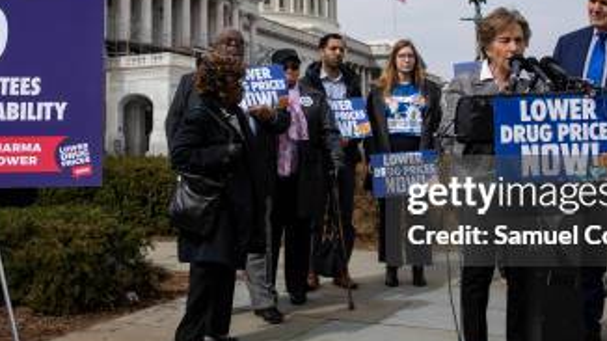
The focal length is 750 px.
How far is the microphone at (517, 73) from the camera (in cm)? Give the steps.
Opposite edges: (521, 54), (515, 92)
Actual size parallel to the image plane ≈ 20.1 cm
Size in the image = √((521 - 515)² + (92 - 54)²) = 38 px
Depth = focal length × actual size / size in the image = 750 × 20.1 / 38 = 396.7 cm
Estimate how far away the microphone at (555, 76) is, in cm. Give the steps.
Opposite edges: (546, 56), (563, 92)
Actual size parallel to the image plane ≈ 19.5 cm
Size in the image = √((563 - 546)² + (92 - 56)²) = 40 px
Depth = focal length × actual size / size in the image = 750 × 19.5 / 40 = 365.6 cm
